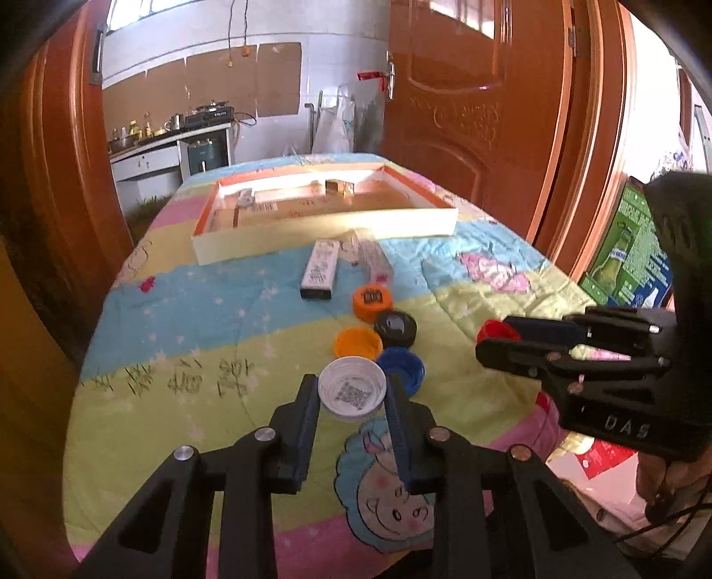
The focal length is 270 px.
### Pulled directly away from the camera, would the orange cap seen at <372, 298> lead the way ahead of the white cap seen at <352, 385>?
Yes

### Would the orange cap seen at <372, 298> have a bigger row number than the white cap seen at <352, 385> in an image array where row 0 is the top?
No

